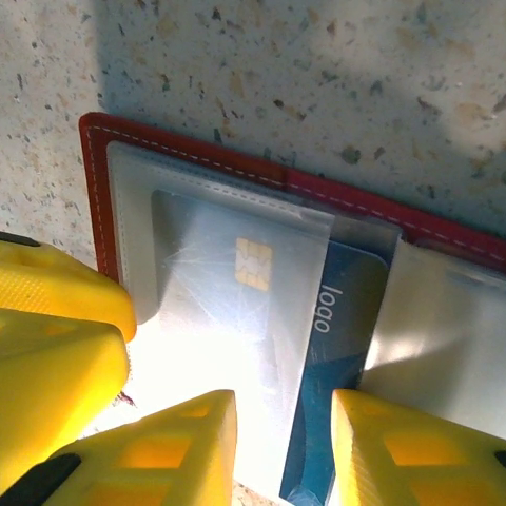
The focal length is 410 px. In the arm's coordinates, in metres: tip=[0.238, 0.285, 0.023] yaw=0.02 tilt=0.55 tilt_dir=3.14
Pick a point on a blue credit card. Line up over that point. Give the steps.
Blue credit card: pixel (354, 273)
Where the gripper would land: (297, 393)
Error right in the picture: about 0.012 m
Error up in the picture: about 0.036 m
Picture right, in the arm's axes = (cos(yaw), sin(yaw)) = (cos(0.02), sin(0.02)) = (1.000, 0.020)
Picture up, in the arm's axes = (-sin(yaw), cos(yaw)) = (-0.020, 1.000)
Move = error right * picture right + error up * picture up = 0.012 * (1.000, 0.020) + 0.036 * (-0.020, 1.000) = (0.011, 0.036) m
Target = tip + move = (0.238, 0.285) + (0.011, 0.036) = (0.249, 0.321) m
Distance to move = sqrt(0.011^2 + 0.036^2) = 0.038 m
Already lined up (within 0.02 m)? 0.038 >= 0.02, so no
